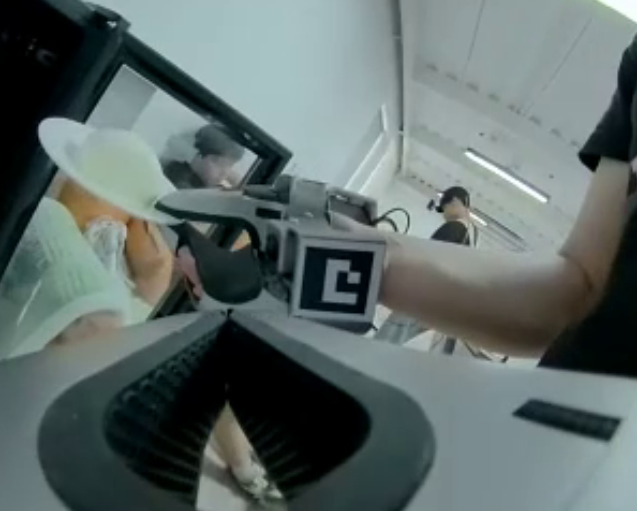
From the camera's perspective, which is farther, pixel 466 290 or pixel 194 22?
pixel 194 22

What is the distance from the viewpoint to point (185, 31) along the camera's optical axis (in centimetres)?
91.3

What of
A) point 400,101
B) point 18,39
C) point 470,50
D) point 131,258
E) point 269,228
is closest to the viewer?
point 269,228

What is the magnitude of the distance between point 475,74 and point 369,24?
1.420 m

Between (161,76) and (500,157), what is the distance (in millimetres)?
4857

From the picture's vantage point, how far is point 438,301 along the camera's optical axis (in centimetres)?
24.8

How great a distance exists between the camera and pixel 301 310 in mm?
200

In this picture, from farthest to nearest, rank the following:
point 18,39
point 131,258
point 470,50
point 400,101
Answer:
point 400,101, point 470,50, point 131,258, point 18,39

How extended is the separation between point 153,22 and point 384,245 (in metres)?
1.105

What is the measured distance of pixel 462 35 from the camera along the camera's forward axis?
96.56 inches

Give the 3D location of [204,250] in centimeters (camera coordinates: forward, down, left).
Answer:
(22.5, -0.1, 8.0)

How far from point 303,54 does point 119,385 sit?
6.511ft

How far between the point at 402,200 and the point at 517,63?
12.388 ft

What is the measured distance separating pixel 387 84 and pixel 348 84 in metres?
1.181

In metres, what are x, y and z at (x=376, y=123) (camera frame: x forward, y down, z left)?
(3.796, -1.542, -0.759)

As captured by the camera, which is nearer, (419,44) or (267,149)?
(267,149)

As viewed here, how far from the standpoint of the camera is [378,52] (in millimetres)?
2592

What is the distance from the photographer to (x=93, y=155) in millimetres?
193

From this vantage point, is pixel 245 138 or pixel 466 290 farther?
pixel 245 138

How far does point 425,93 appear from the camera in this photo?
147.79 inches

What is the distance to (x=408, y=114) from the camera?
447.1cm

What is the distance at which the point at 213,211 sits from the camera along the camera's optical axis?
235 millimetres

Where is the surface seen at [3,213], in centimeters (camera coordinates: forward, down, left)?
(33.8, -2.8, 45.7)
